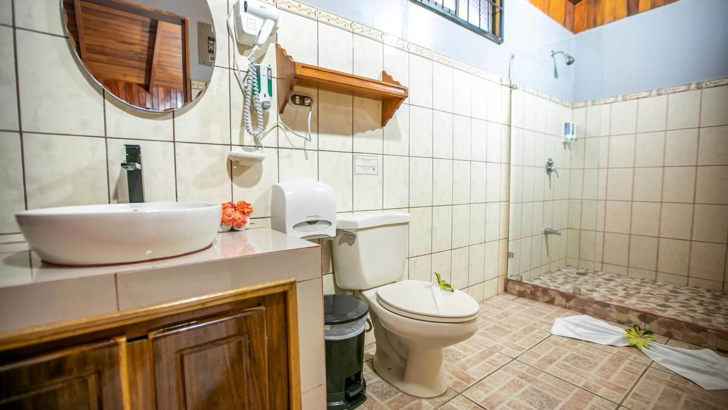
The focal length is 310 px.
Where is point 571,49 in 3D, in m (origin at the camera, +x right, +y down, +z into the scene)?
(1.79, -1.34, 2.67)

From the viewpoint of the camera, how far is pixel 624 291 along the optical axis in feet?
7.62

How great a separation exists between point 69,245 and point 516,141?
2731 mm

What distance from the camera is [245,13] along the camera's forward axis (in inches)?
47.2

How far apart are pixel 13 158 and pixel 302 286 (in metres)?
0.94

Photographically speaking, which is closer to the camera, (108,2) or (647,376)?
(108,2)

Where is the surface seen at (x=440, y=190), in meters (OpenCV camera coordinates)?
(0.51, -0.10, 2.05)

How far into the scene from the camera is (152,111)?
1.10 meters

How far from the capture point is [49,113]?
0.96 metres

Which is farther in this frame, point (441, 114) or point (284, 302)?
point (441, 114)

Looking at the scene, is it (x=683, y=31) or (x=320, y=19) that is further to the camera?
(x=683, y=31)

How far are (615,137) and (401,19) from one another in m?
2.31

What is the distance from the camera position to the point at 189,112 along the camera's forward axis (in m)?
1.17

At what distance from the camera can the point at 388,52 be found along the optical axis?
173cm

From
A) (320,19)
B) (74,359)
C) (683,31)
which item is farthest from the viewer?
(683,31)

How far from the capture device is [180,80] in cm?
115

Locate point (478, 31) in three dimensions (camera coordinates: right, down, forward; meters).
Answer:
(0.83, -1.25, 2.23)

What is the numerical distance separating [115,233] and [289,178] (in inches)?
31.4

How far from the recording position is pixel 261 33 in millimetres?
1229

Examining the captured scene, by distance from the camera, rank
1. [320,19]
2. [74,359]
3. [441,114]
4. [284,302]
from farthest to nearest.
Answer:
[441,114] → [320,19] → [284,302] → [74,359]

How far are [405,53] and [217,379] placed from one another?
1.79m

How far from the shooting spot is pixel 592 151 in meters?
2.84

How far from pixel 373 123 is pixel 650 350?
6.41 ft
